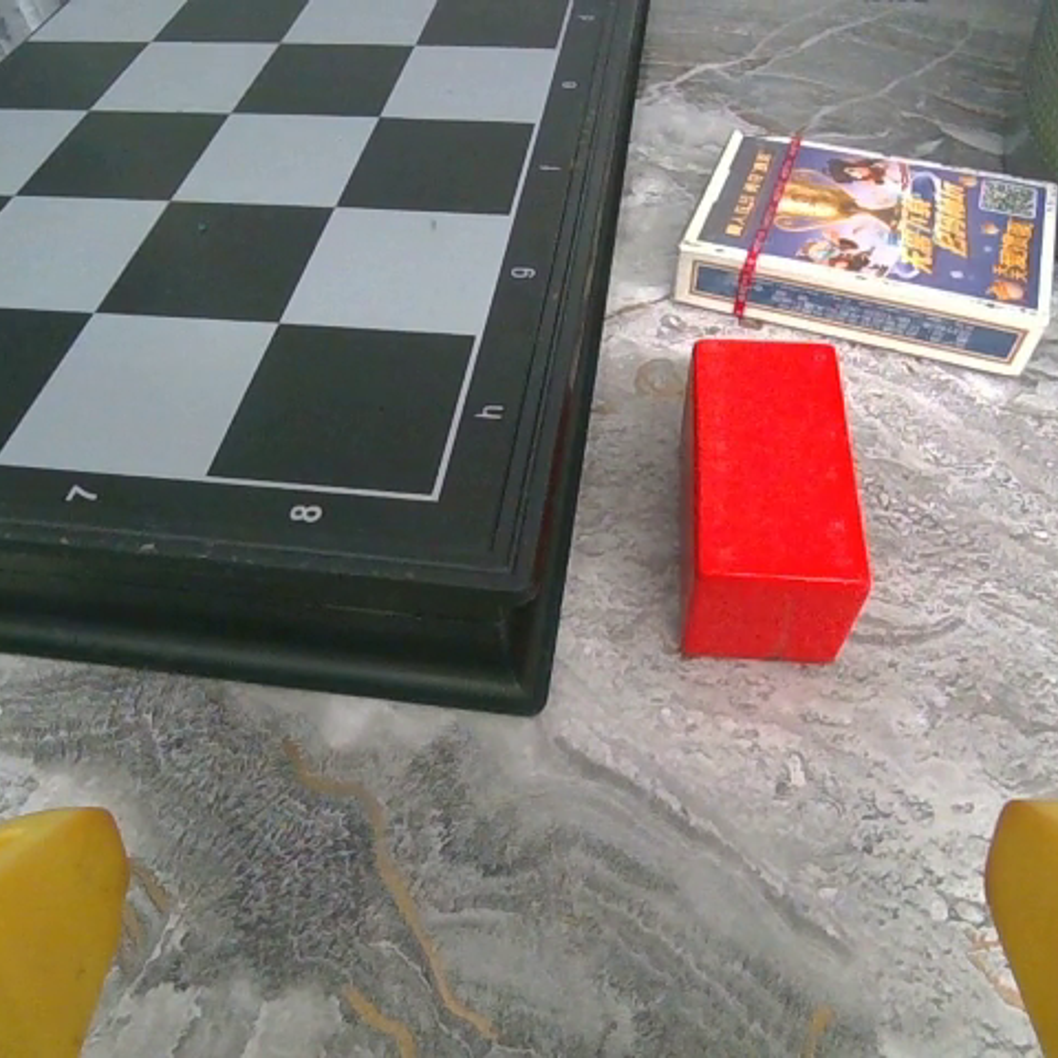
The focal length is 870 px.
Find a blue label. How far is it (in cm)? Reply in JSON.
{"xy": [931, 329], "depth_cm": 21.1}
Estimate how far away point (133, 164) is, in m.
0.21
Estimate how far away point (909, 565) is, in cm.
18.0
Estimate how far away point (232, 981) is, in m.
0.14
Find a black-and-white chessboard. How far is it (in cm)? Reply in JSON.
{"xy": [210, 329], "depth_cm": 17.0}
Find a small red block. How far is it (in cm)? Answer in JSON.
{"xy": [774, 523], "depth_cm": 15.1}
